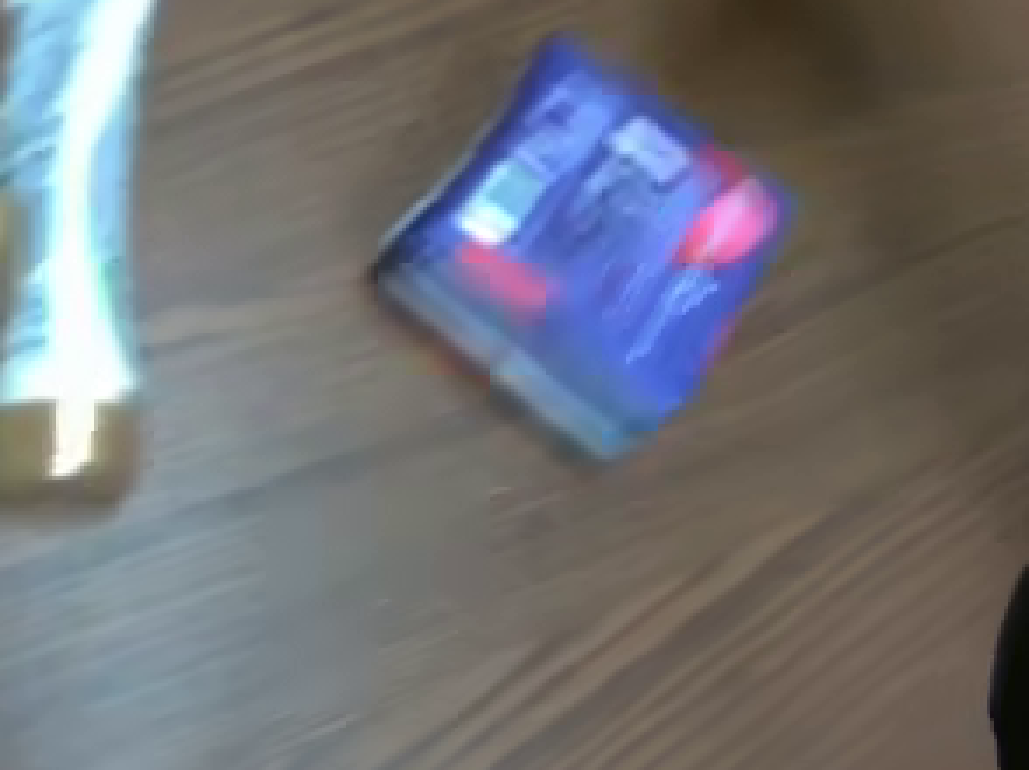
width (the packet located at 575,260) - 4.8 inches
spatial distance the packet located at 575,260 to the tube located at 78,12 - 8.3 inches
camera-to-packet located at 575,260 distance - 17.1 inches
